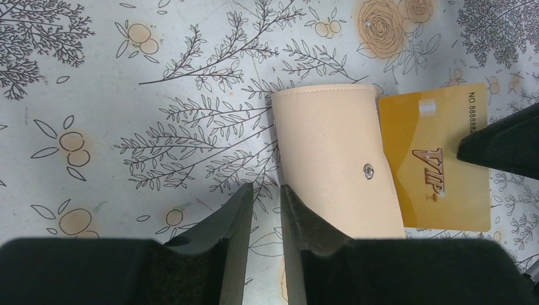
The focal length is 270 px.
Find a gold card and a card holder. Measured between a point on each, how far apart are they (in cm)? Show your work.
Gold card: pixel (427, 117), depth ≈ 15.7 cm
Card holder: pixel (335, 166), depth ≈ 14.5 cm
Difference in the image plane ≈ 6.3 cm
Depth difference = 15.7 - 14.5 = 1.2 cm
Total distance = √(difference in the image plane² + depth difference²) = √(6.3² + 1.2²) = 6.4 cm
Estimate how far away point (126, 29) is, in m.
0.133
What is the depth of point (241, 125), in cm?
15.2
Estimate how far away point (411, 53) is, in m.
0.196
